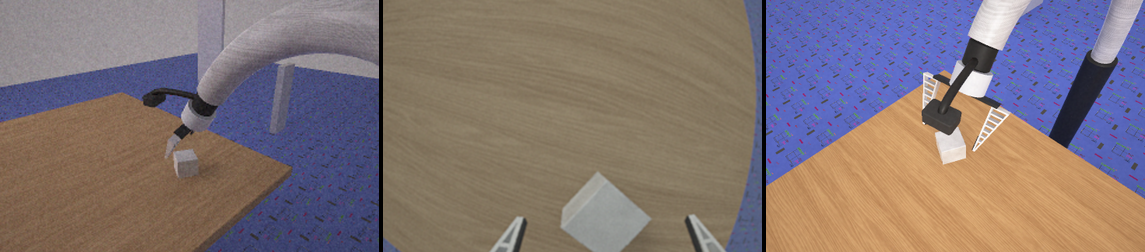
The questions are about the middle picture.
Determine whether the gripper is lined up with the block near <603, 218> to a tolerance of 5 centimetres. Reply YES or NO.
YES
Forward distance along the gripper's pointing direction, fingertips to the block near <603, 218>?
Still 2.1 centimetres.
